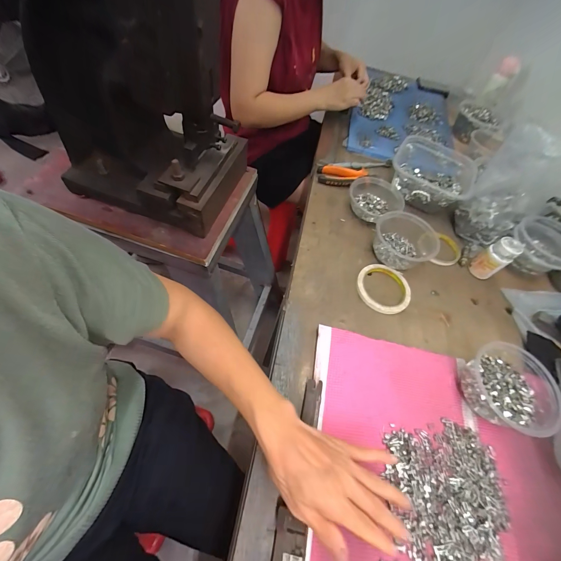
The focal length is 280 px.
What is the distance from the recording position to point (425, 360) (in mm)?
425

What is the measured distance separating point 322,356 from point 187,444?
0.318 meters

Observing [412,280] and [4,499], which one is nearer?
[4,499]

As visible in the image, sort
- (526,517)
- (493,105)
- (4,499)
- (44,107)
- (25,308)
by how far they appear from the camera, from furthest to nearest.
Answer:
(493,105)
(44,107)
(526,517)
(4,499)
(25,308)

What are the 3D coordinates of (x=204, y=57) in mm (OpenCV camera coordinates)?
(-107, -314, 388)

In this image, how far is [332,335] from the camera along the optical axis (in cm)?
42.4

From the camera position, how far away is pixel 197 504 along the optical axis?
463 millimetres

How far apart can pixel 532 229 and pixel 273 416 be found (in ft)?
2.096

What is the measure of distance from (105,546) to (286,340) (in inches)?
16.26

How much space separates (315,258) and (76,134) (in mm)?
483

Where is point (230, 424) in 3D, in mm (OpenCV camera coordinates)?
(-177, 506, 969)

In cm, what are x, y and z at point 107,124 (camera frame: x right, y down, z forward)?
(-29.4, -26.5, 46.6)

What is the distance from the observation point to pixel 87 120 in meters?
0.468

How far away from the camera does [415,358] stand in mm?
423

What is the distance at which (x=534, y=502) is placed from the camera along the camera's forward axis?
35.0 cm

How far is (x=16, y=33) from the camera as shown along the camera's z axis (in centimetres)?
37.8

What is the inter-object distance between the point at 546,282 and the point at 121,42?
81.1 centimetres

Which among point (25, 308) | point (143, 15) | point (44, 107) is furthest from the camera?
point (44, 107)

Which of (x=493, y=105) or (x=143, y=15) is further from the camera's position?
(x=493, y=105)

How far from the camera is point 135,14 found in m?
0.308

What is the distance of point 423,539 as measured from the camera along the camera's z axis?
309 millimetres

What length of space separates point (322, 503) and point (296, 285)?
0.977 ft

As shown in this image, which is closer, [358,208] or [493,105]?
[358,208]
